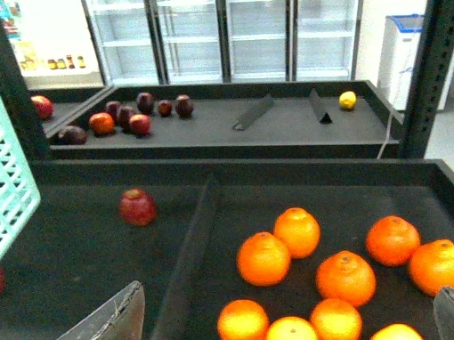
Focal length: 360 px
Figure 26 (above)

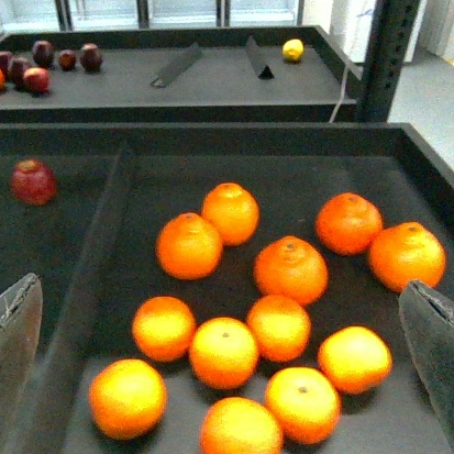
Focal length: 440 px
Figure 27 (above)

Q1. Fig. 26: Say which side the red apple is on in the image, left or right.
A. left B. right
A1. A. left

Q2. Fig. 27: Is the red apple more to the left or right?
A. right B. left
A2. B. left

